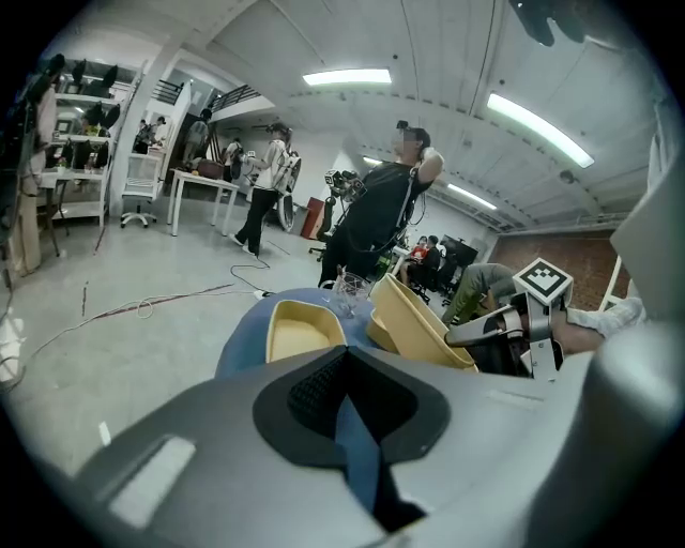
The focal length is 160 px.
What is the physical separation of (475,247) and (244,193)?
7.422m

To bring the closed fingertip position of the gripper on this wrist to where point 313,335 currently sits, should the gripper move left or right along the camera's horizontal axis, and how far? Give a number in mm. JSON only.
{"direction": "left", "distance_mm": 70}

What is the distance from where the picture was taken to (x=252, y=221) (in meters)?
1.832

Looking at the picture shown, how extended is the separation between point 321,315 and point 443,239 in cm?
541.1

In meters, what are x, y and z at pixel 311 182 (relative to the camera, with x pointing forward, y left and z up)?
(3.748, 0.854, 2.236)

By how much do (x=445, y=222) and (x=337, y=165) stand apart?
3622 millimetres

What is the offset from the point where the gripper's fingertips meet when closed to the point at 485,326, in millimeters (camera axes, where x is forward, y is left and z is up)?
(55, -172, -19)

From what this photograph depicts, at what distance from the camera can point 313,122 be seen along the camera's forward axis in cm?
315.0

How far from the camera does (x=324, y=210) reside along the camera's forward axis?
2.753 m

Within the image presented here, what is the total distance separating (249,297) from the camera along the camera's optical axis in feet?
4.105

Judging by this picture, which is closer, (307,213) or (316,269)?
(316,269)

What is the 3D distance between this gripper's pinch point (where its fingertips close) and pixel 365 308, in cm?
39.4

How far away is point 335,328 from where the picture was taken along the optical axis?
288 mm

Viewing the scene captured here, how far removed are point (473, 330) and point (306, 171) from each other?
15.035 feet

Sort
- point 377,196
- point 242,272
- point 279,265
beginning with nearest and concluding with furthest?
point 377,196 < point 242,272 < point 279,265

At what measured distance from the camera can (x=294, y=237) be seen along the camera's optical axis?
11.693ft

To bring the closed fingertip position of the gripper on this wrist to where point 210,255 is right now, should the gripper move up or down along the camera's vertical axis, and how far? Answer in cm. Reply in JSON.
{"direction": "up", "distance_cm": 22.6}

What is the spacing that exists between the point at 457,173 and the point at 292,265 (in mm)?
4083

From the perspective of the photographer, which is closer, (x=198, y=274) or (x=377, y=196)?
(x=377, y=196)

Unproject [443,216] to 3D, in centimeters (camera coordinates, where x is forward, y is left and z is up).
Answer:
(448.3, -306.0, 169.6)

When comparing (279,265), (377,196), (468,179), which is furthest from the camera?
(468,179)

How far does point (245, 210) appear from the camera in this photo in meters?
3.550

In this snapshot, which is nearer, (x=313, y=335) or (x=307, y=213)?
(x=313, y=335)

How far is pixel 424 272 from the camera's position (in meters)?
2.799

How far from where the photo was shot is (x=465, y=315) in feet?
6.247

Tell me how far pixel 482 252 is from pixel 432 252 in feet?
10.741

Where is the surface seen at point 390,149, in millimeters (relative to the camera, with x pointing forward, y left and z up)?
(3418, -1107, 3047)
